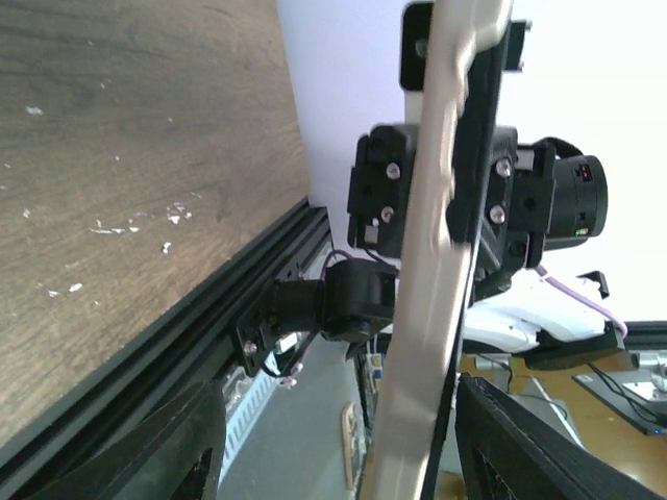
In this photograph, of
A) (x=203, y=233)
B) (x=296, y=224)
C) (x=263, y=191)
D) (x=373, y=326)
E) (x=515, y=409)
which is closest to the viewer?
(x=515, y=409)

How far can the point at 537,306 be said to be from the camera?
414 millimetres

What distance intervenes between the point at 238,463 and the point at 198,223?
1.059 ft

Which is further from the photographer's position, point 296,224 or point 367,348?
point 367,348

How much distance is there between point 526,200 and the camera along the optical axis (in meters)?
0.202

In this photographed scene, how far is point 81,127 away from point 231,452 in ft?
0.854

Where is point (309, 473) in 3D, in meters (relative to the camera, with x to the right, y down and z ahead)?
(-0.041, 0.317, 0.585)

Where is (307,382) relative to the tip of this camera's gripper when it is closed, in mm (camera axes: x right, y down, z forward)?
(-45, 159, 516)

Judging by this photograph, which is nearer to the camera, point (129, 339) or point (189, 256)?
point (129, 339)

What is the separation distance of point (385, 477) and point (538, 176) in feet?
0.561

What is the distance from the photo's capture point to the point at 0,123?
213mm

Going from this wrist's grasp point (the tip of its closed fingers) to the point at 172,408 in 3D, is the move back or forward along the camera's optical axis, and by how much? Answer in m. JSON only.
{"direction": "back", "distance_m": 0.020}

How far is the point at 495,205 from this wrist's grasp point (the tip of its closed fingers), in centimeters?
13.2

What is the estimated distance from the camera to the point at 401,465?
0.088 metres

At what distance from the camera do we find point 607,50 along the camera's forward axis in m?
0.597

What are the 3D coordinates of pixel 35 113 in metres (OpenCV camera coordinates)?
(-0.174, -0.081, 0.232)

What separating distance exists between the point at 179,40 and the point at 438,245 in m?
0.388

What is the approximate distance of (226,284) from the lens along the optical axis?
421 millimetres

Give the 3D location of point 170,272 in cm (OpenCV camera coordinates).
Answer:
(-13.8, 1.5, 33.6)

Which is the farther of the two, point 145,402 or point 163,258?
point 163,258

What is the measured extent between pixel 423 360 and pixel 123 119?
30.2 centimetres

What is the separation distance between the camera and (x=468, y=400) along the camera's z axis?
0.079 meters

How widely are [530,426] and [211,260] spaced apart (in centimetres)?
36.5

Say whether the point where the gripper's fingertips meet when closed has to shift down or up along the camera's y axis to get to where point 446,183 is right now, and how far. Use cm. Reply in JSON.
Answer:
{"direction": "up", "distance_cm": 4.8}

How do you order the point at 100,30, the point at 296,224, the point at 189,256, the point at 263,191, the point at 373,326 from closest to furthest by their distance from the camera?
the point at 100,30, the point at 189,256, the point at 373,326, the point at 263,191, the point at 296,224

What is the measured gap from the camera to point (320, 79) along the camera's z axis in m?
0.689

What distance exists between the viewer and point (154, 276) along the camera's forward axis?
0.318 meters
